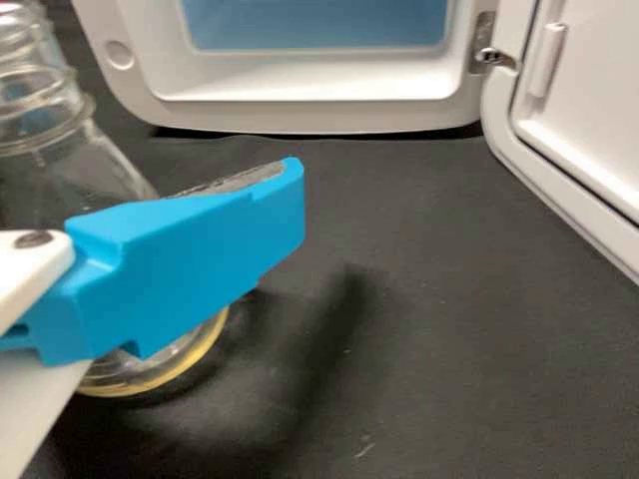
i need the depth for the surface at (608, 292)
I need it in centimetres. Roughly is fine. 20 cm
i need the depth for the surface at (448, 303)
I need it in centimetres. Roughly is fine. 20 cm
i need the depth for the surface at (194, 31)
I need it in centimetres. Roughly is fine. 36 cm
i need the depth for the surface at (385, 179)
I need it in centimetres. Roughly is fine. 27 cm
i need the depth for the surface at (385, 272)
I need it in centimetres. Roughly is fine. 22 cm
i need the depth for the surface at (525, 187)
I need it in centimetres. Roughly is fine. 25 cm
Determine whether the surface at (348, 332) is positioned at a distance of less than 42 cm from the camera. Yes
